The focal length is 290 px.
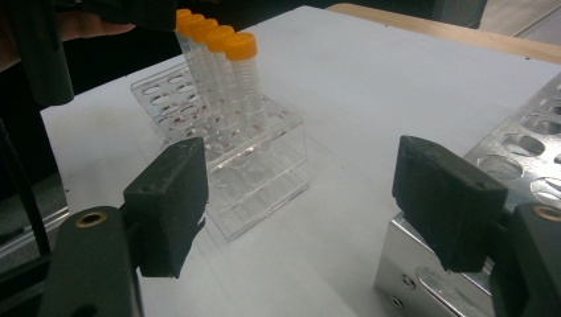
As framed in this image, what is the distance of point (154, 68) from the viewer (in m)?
0.459

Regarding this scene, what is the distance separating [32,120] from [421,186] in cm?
127.9

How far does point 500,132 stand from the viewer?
0.522 ft

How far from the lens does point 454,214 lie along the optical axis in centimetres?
6.6

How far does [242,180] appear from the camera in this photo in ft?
0.747

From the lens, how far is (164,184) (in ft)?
0.239

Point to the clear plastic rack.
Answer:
(265, 164)

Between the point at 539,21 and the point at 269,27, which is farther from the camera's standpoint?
the point at 539,21

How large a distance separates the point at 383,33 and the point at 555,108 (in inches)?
12.62

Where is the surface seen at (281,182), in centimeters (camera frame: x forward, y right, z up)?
(24.8, 0.1, -2.1)

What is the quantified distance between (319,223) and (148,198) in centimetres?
16.5

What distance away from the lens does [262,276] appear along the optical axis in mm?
193

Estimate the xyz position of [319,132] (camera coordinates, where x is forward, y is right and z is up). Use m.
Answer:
(0.293, 0.040, 0.026)

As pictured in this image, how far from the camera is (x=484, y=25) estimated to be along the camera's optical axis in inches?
77.88

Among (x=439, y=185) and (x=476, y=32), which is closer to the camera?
(x=439, y=185)

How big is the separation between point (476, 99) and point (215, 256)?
0.300 meters

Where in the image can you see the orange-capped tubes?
(226, 73)

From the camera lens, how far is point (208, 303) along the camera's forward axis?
18.5 centimetres

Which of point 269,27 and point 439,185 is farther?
point 269,27
